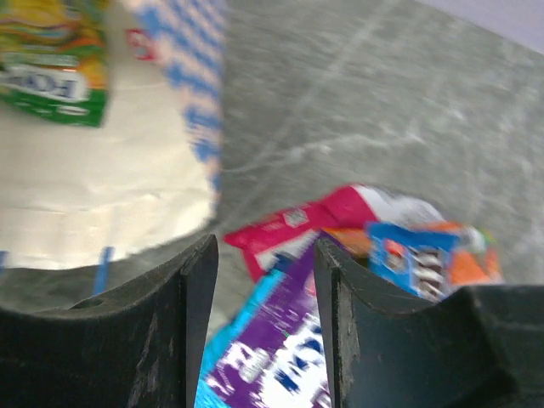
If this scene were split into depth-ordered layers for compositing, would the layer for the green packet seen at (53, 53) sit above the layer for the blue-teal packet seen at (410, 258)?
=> No
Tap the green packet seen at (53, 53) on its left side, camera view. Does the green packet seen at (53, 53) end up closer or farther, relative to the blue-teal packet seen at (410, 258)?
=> Closer
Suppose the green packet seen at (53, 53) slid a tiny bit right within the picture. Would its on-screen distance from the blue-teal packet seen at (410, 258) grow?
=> No
